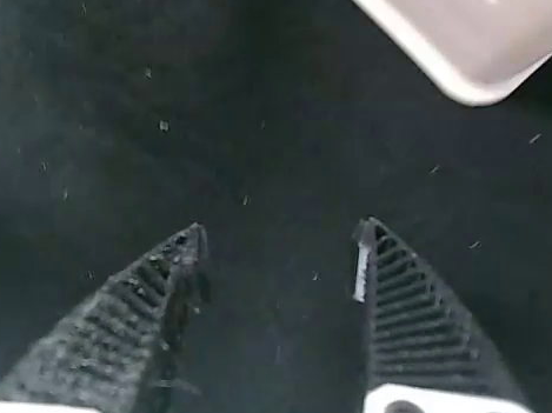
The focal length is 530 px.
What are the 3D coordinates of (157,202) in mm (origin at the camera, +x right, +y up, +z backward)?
(-46, 1, -202)

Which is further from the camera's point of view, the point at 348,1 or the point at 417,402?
the point at 348,1

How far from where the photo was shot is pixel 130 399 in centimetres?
8.3

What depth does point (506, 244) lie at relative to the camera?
20.9 centimetres

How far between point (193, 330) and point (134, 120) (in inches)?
3.28

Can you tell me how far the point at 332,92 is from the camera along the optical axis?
8.33 inches

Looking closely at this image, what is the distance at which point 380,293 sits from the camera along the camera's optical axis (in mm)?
108

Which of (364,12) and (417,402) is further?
(364,12)

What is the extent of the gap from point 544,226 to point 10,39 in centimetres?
22.1

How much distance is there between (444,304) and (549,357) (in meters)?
0.126

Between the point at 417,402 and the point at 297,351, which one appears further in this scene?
the point at 297,351

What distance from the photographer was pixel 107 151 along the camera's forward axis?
0.667 feet

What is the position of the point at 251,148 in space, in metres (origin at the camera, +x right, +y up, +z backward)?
(-0.010, 0.022, -0.207)

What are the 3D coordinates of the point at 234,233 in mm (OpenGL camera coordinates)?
(-16, -10, -203)

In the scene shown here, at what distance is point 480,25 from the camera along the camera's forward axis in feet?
0.592

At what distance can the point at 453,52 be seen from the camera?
205mm

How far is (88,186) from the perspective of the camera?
201mm

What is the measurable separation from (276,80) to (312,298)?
0.086m

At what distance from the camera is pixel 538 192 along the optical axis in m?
0.212

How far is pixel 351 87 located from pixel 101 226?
111 mm

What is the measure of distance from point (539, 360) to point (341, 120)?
0.113 metres
